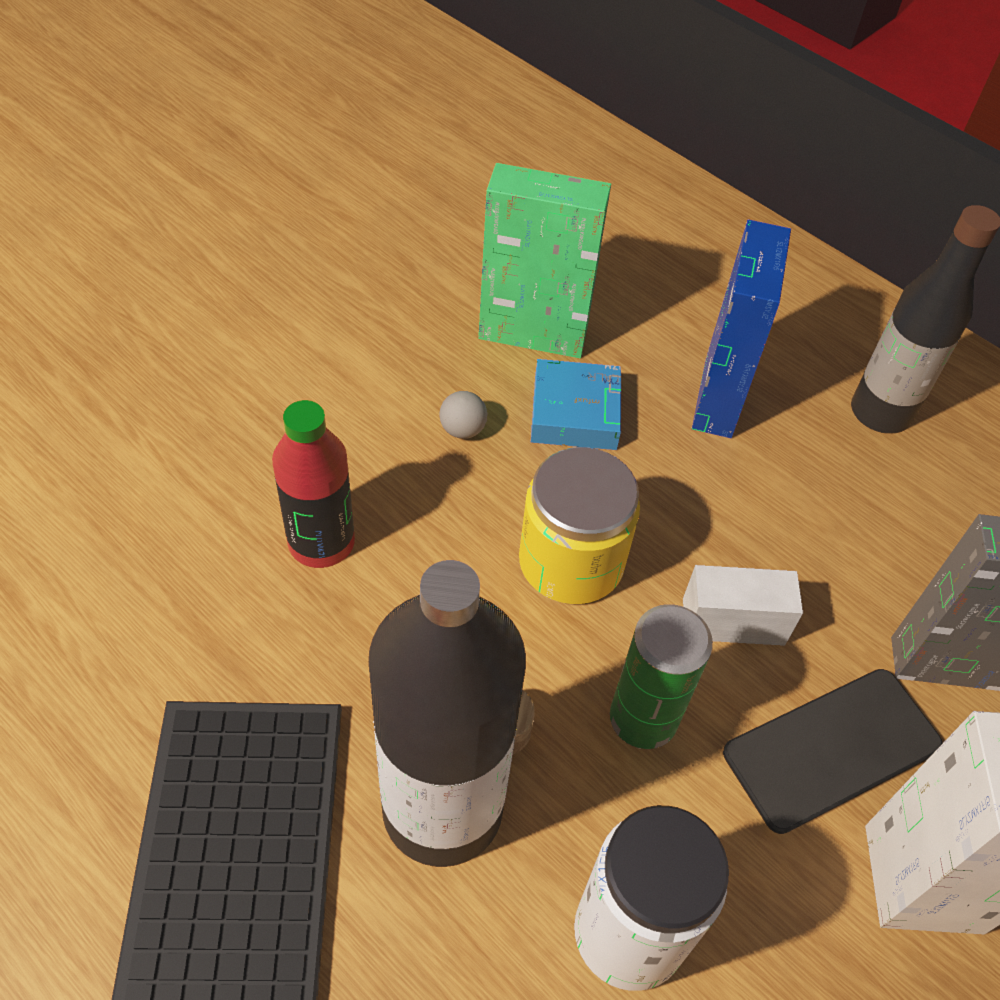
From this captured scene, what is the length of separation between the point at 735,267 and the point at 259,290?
466 millimetres

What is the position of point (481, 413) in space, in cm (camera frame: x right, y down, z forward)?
(-1.6, -7.6, 98.2)

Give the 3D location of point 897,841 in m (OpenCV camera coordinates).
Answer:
(0.270, 0.232, 0.755)

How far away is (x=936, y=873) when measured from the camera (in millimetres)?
691

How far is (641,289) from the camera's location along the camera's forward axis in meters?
1.133

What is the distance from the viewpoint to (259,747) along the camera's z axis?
2.656 ft

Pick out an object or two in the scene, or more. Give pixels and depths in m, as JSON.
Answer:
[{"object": "box", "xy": [742, 327], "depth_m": 0.913}, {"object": "phone", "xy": [831, 750], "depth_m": 0.842}]

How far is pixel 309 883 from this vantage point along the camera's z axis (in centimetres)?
75.5

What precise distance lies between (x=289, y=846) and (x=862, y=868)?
1.339 feet

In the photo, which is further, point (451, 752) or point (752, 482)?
point (752, 482)

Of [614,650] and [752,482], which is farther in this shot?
[752,482]

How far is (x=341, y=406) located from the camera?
1022mm

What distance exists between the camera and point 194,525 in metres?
0.938

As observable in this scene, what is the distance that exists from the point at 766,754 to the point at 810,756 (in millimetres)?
33

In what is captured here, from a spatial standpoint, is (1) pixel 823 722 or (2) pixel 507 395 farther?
(2) pixel 507 395

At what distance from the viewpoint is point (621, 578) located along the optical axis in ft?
3.052

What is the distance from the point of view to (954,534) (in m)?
0.975

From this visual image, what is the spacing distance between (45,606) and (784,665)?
0.592 meters
